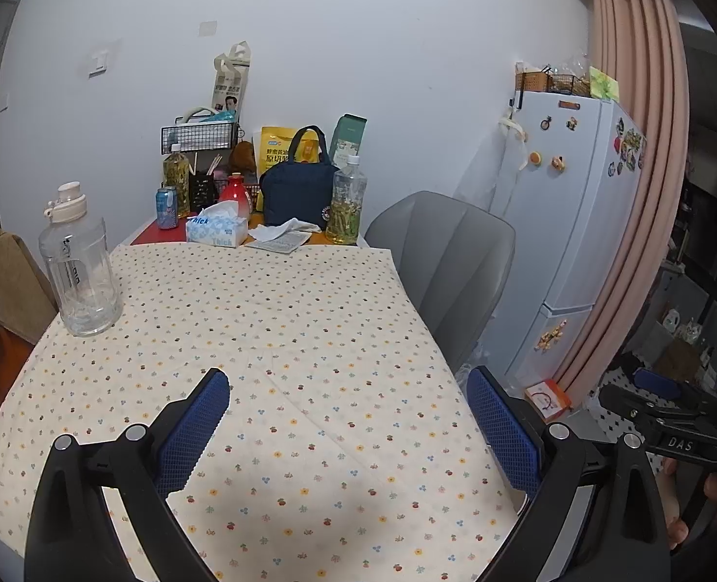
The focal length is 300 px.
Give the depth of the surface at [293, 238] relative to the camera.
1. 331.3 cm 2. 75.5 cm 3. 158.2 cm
2
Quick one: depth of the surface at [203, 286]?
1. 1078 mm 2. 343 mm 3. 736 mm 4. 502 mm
4
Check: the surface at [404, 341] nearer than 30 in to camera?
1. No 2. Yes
2
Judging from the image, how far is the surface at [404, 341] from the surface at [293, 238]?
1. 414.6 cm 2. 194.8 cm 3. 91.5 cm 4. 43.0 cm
4
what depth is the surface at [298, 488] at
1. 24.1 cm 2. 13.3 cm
1
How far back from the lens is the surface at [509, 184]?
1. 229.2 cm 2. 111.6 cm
2
